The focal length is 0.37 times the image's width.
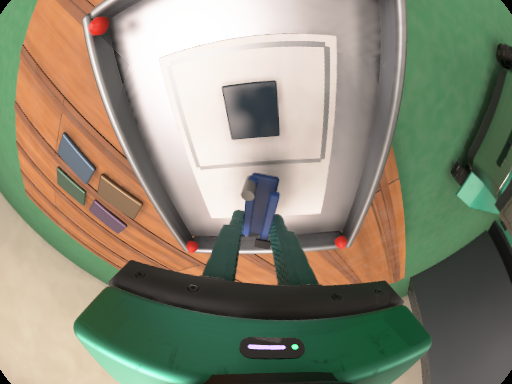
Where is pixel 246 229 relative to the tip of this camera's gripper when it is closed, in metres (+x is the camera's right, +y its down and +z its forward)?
(-0.012, 0.010, 0.009)

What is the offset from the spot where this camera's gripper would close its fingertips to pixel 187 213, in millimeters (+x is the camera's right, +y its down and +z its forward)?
(-106, -1, 67)

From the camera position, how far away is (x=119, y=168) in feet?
0.81

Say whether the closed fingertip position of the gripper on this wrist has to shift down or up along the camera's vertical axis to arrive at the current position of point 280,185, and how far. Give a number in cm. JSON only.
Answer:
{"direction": "up", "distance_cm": 4.1}

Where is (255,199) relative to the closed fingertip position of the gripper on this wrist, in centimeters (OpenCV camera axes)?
(-0.2, -2.6, -1.6)

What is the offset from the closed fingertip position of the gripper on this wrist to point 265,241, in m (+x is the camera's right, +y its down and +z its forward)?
(0.009, 0.021, -0.003)

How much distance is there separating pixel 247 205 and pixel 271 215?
0.086 feet

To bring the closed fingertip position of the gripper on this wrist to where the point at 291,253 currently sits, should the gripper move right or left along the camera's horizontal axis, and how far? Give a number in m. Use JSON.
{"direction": "right", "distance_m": 0.023}

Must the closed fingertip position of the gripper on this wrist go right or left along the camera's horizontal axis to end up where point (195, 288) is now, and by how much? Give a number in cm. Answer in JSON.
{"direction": "left", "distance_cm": 2.4}

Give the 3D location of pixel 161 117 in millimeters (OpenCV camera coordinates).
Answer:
(-100, -79, 171)

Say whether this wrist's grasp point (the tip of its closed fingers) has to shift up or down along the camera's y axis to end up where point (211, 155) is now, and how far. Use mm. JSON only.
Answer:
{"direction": "up", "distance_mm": 73}

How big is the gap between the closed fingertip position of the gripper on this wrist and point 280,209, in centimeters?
5.6

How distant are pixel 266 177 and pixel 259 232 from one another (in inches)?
3.30

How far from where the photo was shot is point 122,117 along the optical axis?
0.482ft

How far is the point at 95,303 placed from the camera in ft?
0.13

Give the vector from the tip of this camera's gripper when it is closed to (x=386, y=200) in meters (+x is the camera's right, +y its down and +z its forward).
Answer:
(0.222, -0.019, 0.062)

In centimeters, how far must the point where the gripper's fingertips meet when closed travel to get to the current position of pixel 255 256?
21.9

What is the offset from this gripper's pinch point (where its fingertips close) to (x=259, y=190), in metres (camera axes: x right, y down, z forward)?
(0.002, -0.035, -0.025)

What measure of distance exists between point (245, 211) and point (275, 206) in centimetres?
3.8

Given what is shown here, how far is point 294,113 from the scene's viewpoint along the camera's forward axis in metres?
0.16
